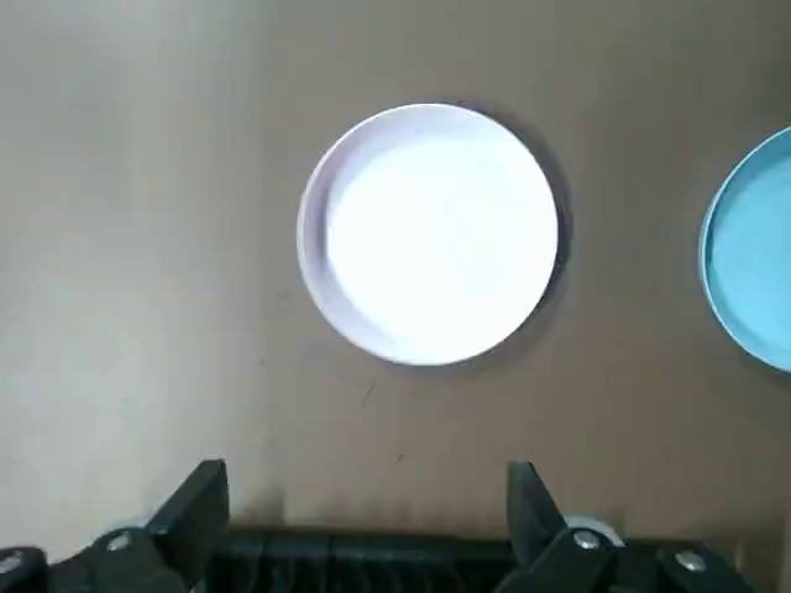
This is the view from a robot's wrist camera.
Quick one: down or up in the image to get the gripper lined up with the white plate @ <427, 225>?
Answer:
up
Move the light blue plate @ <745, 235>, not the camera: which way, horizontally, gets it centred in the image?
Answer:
left
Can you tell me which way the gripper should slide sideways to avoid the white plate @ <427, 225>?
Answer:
left
